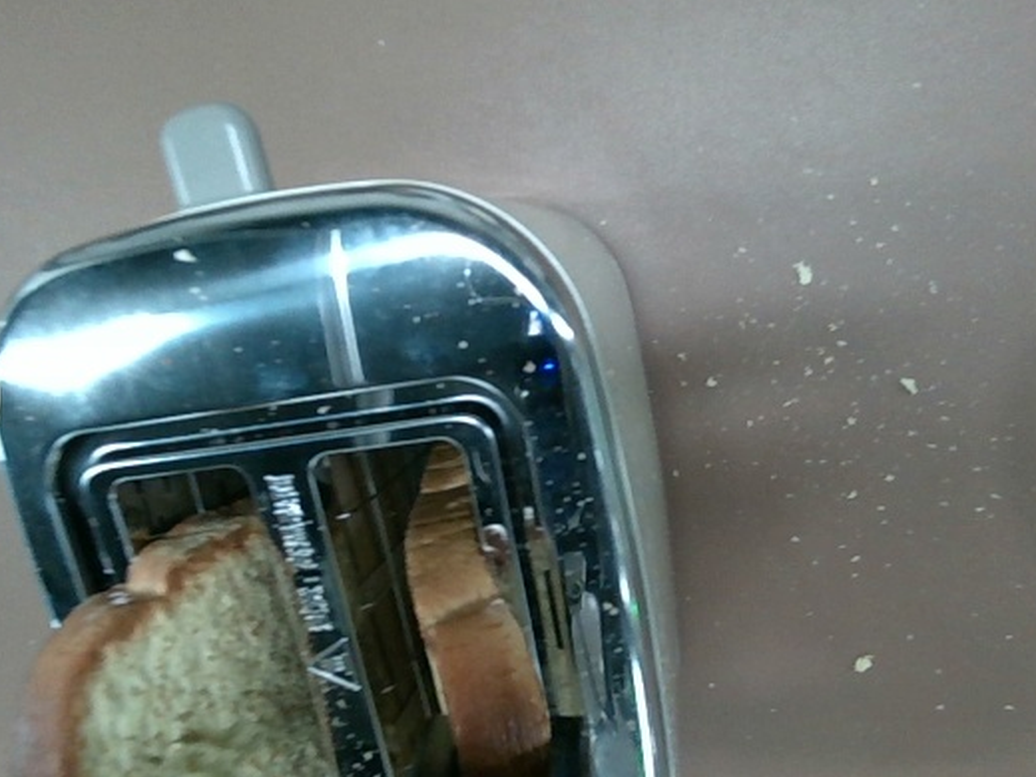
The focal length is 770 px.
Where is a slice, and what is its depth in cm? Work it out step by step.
Pixel: (174, 724)
Edge pixels: (17, 744), (304, 666)
Span in pixels = √((304 − 17)² + (744 − 666)²) = 297 px
Physical span ≈ 6.5 cm
Depth = focal length × physical span / span in pixels = 770 × 6.5 / 297 = 16.9 cm
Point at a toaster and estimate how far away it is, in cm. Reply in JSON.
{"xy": [265, 351], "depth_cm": 16.6}
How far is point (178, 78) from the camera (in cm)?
33.1
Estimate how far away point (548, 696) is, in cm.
18.3
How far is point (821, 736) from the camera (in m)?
0.383
